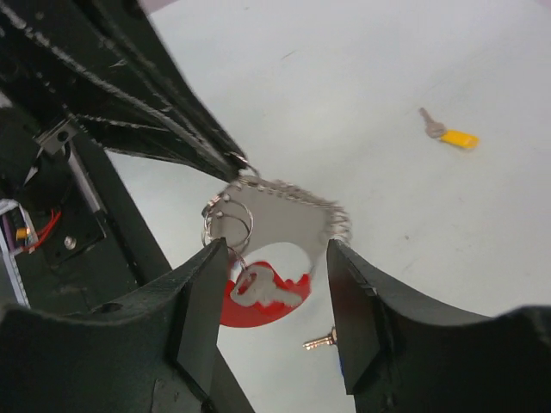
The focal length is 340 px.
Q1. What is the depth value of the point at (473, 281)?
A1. 14.5 inches

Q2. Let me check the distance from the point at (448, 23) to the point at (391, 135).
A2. 9.5 inches

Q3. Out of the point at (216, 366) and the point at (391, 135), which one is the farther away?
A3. the point at (391, 135)

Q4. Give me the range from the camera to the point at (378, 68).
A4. 19.8 inches

